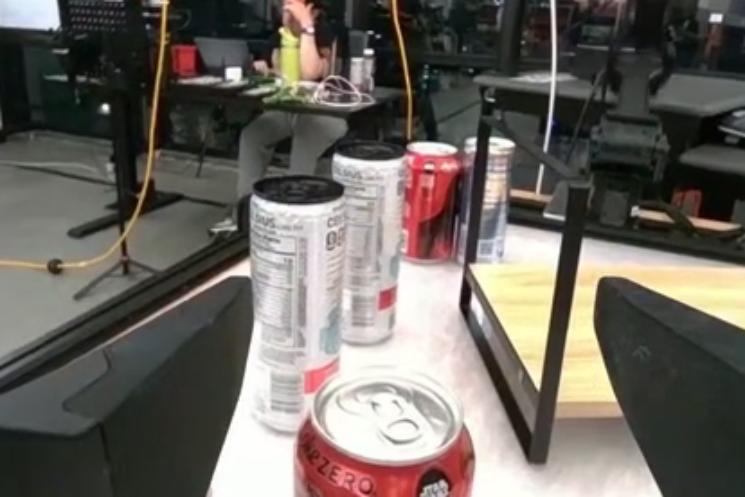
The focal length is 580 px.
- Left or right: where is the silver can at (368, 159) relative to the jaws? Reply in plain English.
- From what I can see, left.
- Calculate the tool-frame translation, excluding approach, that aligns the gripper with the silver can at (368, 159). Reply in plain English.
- Move 0.011 m left and 0.067 m down.
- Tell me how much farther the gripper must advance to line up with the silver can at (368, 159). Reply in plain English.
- That'd be 0.326 m.
